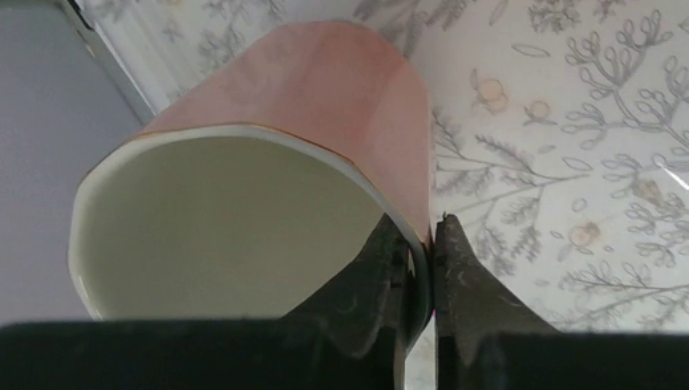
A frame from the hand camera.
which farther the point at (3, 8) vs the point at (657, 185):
the point at (3, 8)
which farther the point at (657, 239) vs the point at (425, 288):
the point at (657, 239)
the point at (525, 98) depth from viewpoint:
21 cm
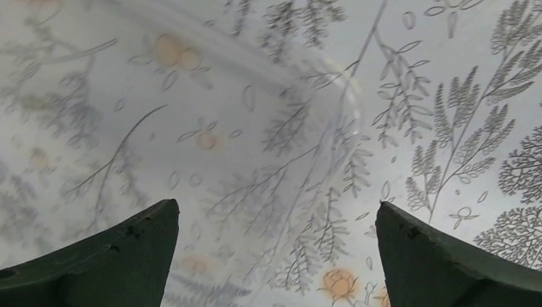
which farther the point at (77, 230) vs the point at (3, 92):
the point at (77, 230)
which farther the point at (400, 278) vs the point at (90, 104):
the point at (90, 104)
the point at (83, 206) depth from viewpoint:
20 cm
